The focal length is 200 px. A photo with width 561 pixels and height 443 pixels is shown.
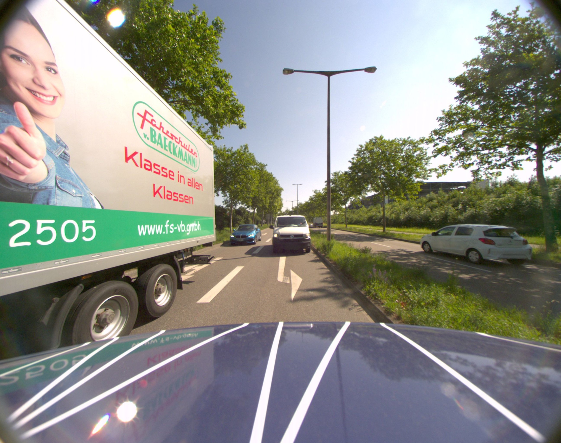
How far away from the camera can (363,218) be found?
60041 millimetres

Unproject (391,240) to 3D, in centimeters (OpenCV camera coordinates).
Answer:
(972, 149, 1740)

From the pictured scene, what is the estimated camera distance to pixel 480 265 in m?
7.67

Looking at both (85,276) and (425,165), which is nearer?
(85,276)

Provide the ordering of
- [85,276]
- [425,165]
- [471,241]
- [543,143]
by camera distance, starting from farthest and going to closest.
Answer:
[425,165], [543,143], [471,241], [85,276]

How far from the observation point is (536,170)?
29.6ft

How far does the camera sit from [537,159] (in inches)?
353

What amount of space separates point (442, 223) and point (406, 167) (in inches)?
473

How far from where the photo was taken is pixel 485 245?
272 inches

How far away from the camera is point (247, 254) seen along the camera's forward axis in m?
10.2

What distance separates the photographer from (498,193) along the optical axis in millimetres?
24525

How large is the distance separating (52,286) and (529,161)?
1830cm

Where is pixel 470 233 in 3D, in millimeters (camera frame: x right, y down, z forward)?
(7340, 366, 7640)

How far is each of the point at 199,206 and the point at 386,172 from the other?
2514 cm

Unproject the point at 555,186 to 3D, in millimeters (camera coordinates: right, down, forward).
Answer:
(27542, -3751, 19780)

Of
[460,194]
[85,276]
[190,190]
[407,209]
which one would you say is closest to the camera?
[85,276]

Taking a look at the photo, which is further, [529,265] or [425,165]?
[425,165]

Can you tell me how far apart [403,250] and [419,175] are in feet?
47.8

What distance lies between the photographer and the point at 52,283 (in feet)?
5.63

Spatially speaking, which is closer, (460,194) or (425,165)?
(425,165)

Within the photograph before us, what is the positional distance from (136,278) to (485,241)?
1038 cm

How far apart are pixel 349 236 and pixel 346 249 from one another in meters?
13.1

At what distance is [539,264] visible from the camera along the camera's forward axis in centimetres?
557
